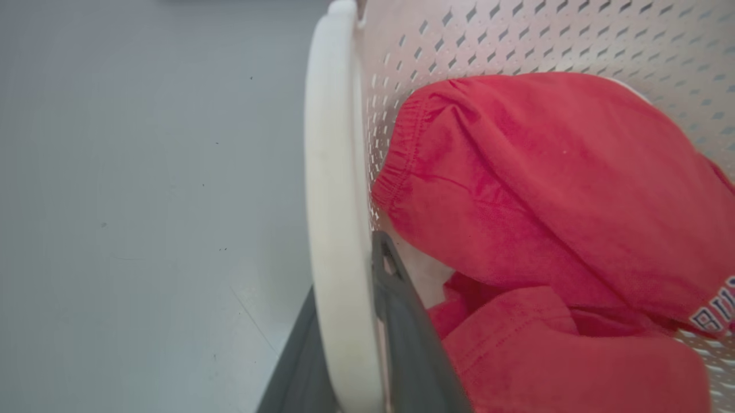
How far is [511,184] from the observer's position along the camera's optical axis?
0.14 meters

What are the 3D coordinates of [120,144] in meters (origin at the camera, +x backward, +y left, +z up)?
(-0.217, 0.195, 0.043)

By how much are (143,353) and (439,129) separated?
0.827 feet

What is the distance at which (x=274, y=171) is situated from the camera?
21.5cm

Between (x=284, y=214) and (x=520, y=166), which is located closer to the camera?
(x=520, y=166)

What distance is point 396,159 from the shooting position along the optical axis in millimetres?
160

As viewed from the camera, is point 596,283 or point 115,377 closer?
point 596,283

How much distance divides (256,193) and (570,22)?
0.23 m

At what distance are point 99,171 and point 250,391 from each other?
205mm

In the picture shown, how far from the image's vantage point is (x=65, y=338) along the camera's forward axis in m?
0.19

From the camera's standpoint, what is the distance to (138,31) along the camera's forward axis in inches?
9.16

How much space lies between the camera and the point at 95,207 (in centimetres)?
21.0

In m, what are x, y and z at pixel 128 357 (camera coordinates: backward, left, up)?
(-0.192, 0.169, -0.115)

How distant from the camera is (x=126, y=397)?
7.39 inches

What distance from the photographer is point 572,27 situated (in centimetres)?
14.8

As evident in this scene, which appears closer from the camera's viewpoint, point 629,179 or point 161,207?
point 629,179

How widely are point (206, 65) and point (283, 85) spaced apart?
6.8cm

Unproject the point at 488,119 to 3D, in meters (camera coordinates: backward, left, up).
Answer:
(-0.144, -0.065, 0.041)

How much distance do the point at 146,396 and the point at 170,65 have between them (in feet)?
0.84

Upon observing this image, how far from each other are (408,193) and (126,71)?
0.26 m

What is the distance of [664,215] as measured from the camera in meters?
0.13
